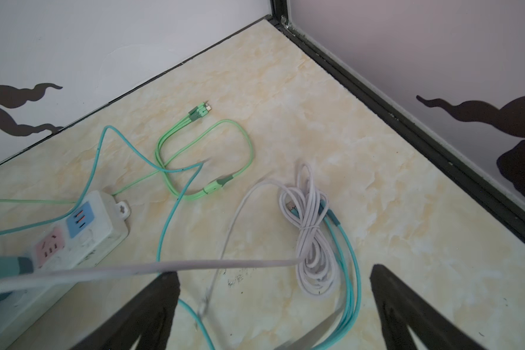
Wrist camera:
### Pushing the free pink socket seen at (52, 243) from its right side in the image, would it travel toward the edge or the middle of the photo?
the edge

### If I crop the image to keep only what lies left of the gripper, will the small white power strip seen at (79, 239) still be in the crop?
yes

